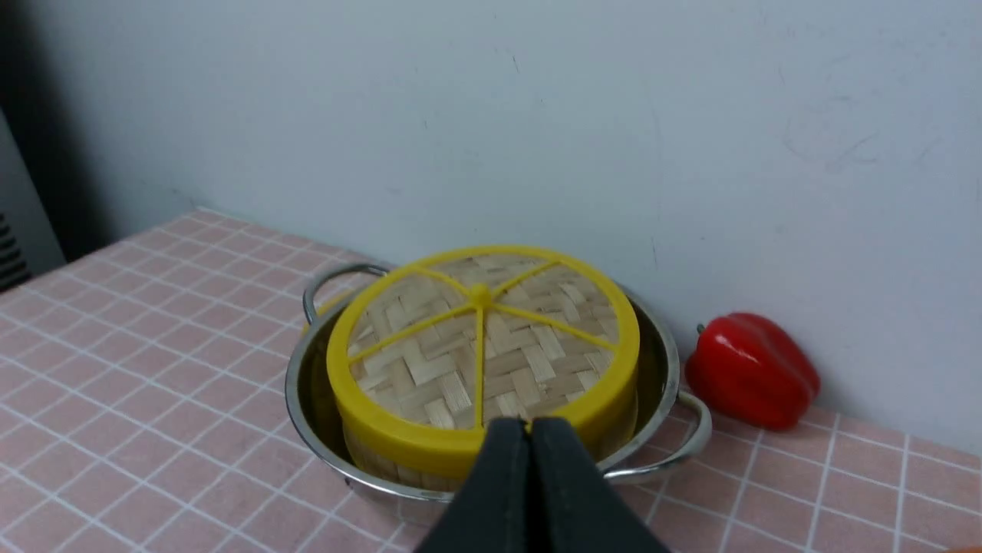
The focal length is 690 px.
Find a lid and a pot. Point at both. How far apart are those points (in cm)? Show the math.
Lid: at (486, 335), depth ≈ 48.7 cm
Pot: at (417, 504), depth ≈ 42.2 cm
Offset in the image plane ≈ 10.5 cm
Depth offset = 48.7 − 42.2 = 6.5 cm
Total distance = √(offset in the image plane² + depth offset²) = √(10.5² + 6.5²) = 12.3 cm
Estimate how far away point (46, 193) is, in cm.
117.3
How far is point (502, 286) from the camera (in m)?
0.523
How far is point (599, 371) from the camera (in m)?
0.467
